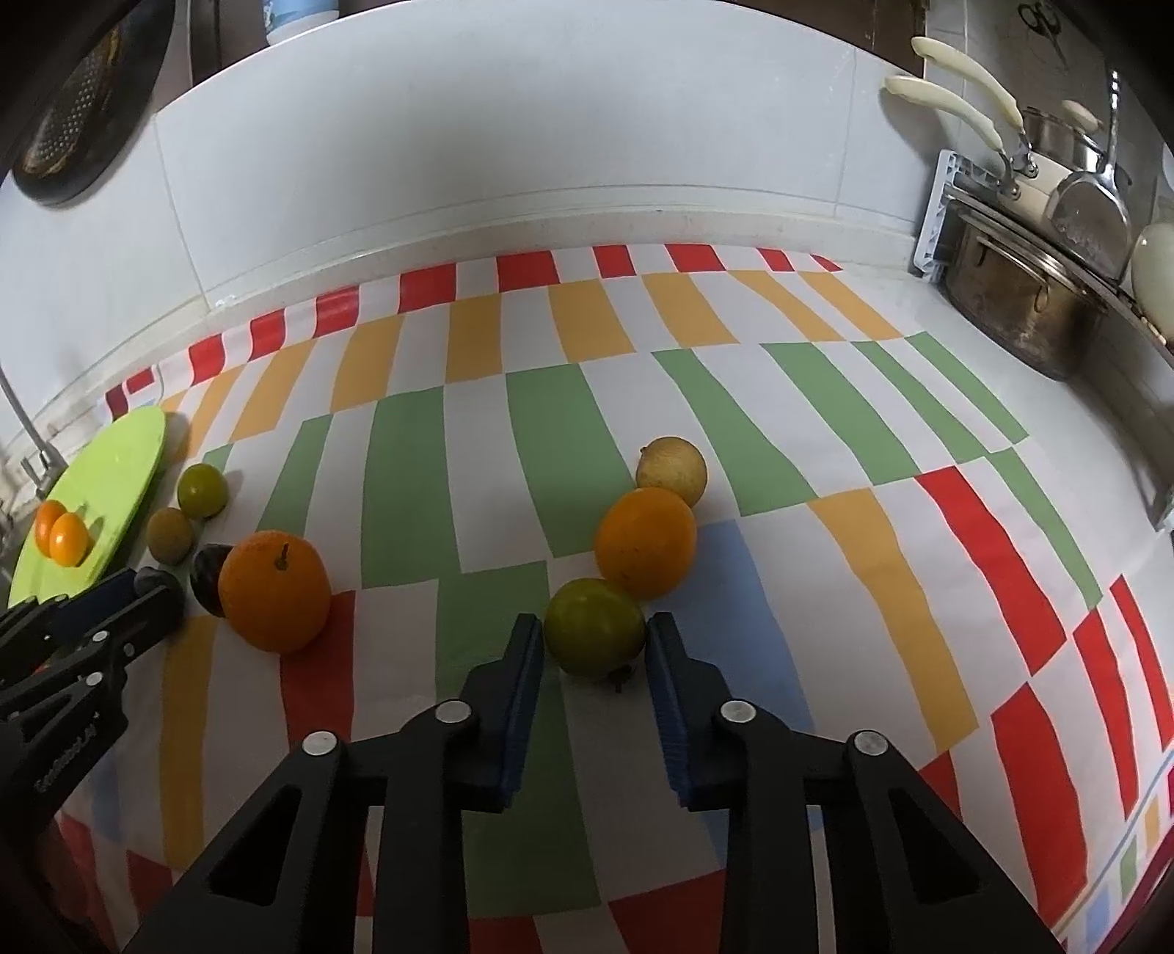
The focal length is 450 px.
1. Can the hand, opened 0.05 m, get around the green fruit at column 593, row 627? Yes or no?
Yes
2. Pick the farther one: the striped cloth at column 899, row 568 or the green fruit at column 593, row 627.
That's the striped cloth.
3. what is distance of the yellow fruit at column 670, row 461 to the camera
15.0 cm or so.
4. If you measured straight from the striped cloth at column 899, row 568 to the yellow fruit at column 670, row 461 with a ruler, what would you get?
About 10.0 cm apart.
